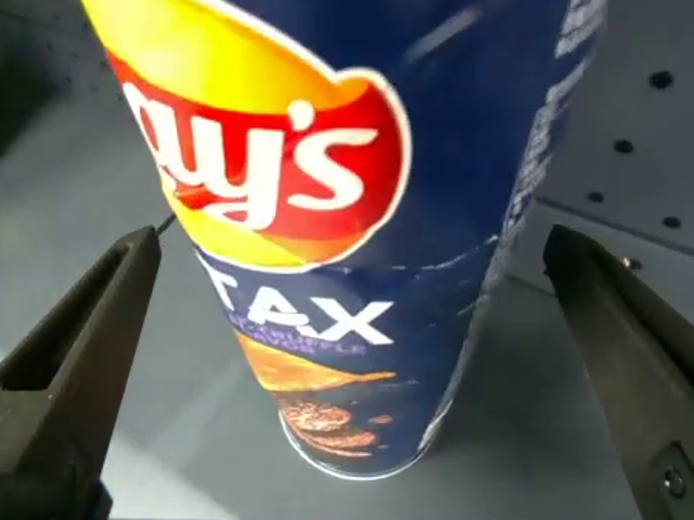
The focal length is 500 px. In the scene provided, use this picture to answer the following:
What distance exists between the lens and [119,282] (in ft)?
0.31

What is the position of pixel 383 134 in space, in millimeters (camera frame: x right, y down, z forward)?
(4, -14, 55)

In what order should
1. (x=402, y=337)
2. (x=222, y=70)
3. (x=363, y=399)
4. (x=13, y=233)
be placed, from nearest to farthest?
(x=222, y=70)
(x=402, y=337)
(x=363, y=399)
(x=13, y=233)

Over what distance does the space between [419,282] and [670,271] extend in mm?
159

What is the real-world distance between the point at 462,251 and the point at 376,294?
15mm

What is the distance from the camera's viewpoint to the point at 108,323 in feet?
0.29

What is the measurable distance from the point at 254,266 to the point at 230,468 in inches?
5.62

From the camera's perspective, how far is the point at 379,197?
6.2 cm

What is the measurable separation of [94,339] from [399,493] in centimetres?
14.1

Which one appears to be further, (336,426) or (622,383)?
(336,426)

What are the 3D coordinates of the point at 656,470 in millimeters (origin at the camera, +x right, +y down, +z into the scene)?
(49, 34, 85)

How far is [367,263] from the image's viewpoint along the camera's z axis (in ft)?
0.24

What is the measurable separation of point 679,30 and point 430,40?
0.427 ft

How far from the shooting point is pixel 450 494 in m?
0.19

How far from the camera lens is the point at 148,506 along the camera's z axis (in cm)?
18.3

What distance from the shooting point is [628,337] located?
0.299 ft

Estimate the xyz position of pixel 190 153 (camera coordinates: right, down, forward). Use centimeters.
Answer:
(-1.9, -1.3, 6.1)

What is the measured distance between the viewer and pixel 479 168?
61 millimetres

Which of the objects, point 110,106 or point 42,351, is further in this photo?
point 110,106

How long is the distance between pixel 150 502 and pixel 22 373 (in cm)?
13.3

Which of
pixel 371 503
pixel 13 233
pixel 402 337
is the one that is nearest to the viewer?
pixel 402 337

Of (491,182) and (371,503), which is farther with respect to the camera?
(371,503)

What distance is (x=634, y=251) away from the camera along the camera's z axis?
0.20 m
